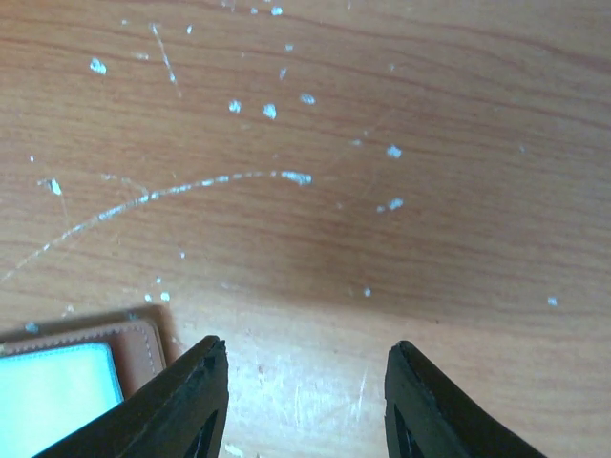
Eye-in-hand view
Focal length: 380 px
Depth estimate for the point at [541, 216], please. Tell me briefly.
Roughly 126 millimetres from the viewpoint.
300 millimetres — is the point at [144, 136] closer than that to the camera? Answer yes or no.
Yes
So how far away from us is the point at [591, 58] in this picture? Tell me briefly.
Somewhere near 121 millimetres.
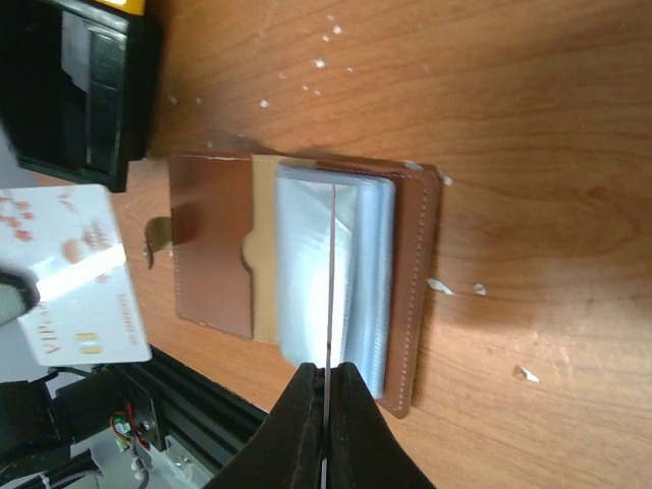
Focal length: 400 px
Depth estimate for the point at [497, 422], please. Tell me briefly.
Roughly 145 millimetres from the viewpoint.
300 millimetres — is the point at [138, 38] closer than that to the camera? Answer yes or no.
Yes
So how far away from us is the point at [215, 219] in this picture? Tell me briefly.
Somewhere near 222 millimetres.
